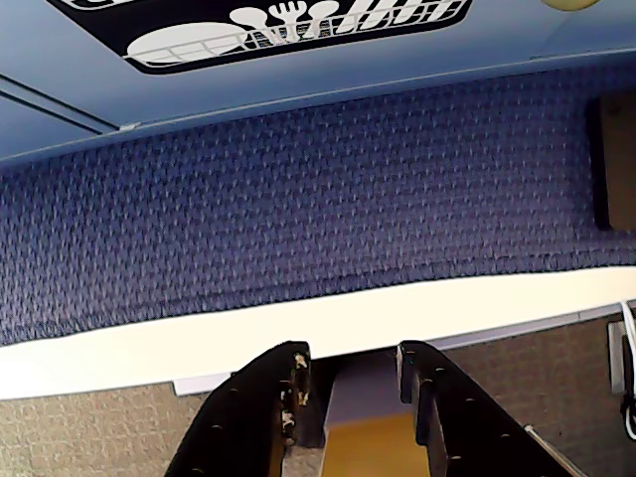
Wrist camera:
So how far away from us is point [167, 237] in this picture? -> Its depth is about 14.7 inches.
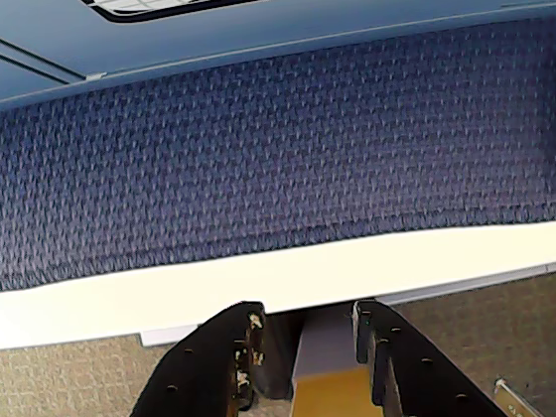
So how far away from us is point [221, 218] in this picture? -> Its depth is about 12.8 inches.
